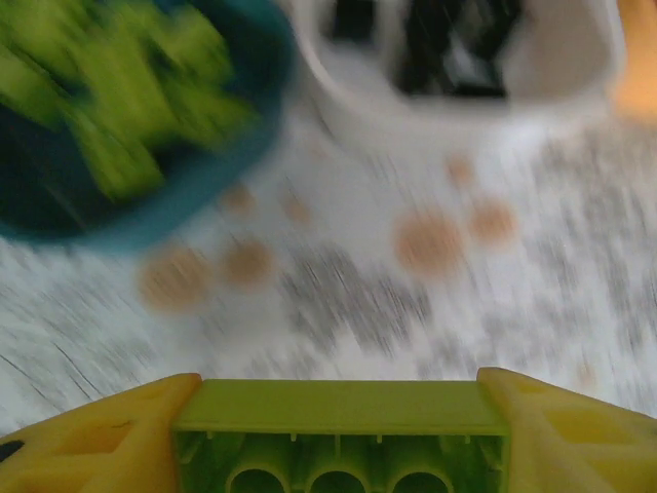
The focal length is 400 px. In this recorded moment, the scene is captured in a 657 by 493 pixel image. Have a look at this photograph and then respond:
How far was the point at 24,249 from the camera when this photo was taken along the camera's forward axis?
22.6cm

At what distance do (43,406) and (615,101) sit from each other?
1.249 ft

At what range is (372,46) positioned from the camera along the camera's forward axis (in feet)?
0.849

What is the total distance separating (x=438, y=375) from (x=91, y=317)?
0.629 ft

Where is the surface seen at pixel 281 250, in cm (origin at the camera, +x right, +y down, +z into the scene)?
(-2.9, 0.2, 23.1)

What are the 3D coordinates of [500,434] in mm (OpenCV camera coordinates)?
(32, 36, 76)

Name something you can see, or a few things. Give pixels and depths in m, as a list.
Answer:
- lime-green brick [339,426]: 0.070 m

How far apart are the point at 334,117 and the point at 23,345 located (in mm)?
215

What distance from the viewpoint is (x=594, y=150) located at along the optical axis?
25.6cm

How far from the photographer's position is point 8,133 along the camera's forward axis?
23.8 cm

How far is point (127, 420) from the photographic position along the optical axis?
7.0 cm

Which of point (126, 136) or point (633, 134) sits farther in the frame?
point (633, 134)

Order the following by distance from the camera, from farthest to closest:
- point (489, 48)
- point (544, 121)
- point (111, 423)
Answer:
point (489, 48), point (544, 121), point (111, 423)

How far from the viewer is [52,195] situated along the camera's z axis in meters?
0.228

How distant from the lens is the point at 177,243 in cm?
23.0

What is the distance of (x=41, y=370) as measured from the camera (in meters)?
0.209

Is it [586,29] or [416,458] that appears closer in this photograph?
[416,458]

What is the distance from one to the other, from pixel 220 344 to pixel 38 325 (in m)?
0.100
